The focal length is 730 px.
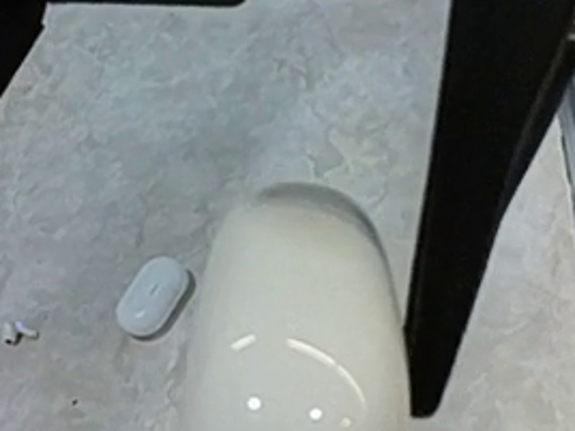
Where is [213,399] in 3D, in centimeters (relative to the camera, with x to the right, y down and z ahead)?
(-0.7, 1.8, 6.9)

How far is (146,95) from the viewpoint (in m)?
0.73

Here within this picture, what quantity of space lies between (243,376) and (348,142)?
0.54 m

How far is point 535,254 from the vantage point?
486 millimetres

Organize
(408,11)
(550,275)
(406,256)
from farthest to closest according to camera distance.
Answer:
(408,11) → (406,256) → (550,275)

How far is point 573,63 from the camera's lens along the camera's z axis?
11.6 centimetres

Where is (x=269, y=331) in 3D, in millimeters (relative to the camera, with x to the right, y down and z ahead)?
(-2, 12, 74)

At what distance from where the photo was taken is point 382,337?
75 millimetres

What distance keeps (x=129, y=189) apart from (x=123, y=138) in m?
0.07

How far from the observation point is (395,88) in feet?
2.08

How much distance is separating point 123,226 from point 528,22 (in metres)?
0.56

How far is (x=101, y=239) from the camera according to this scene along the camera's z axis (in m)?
0.61

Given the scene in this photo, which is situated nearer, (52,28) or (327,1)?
(327,1)

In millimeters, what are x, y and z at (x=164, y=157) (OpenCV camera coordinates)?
(-112, -52, 654)

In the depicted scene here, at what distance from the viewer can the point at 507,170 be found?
0.08 m

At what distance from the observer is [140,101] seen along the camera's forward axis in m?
0.72

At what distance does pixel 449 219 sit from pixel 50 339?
522 millimetres

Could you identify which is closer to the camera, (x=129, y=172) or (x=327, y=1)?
(x=129, y=172)

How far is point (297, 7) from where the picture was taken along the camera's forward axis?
76.0 cm

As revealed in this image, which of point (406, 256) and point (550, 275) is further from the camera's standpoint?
point (406, 256)

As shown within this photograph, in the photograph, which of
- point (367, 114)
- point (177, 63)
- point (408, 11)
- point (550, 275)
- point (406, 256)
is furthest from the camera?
point (177, 63)

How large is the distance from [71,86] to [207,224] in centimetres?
29.7
